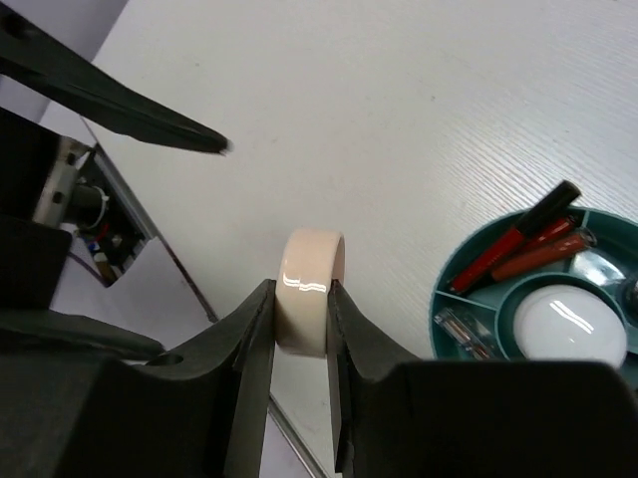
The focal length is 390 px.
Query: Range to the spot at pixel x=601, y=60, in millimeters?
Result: 320
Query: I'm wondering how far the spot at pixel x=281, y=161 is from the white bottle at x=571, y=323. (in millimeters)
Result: 364
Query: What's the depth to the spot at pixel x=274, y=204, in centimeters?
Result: 46
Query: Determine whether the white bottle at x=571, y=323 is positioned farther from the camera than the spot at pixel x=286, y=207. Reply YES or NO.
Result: NO
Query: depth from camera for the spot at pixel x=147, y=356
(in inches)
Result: 6
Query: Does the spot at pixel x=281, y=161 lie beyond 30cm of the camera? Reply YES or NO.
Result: YES
